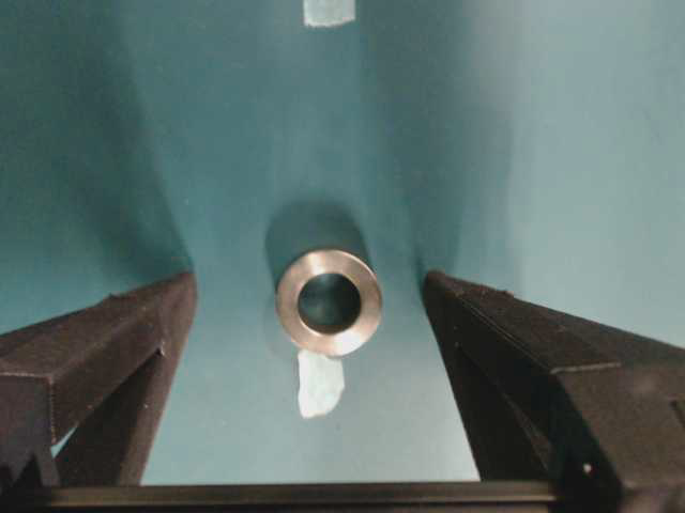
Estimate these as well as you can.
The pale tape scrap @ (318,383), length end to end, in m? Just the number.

0.015

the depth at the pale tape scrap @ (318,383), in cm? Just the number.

15.5

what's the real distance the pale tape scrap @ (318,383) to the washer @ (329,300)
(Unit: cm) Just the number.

2.0

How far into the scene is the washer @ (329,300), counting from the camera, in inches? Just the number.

6.0

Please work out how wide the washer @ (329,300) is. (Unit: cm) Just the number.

2.3

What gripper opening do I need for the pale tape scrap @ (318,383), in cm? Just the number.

1.0

